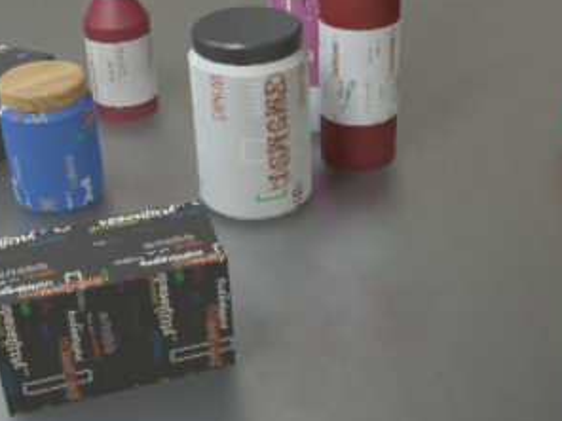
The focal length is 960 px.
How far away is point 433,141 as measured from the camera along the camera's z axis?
2.563 ft

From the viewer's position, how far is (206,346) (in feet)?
1.77

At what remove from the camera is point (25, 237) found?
53.8cm

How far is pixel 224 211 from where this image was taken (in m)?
0.68

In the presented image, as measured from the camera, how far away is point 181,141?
2.613ft

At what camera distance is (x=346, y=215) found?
0.69 meters

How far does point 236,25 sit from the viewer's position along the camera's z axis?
2.119 ft

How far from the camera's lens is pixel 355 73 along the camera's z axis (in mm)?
699
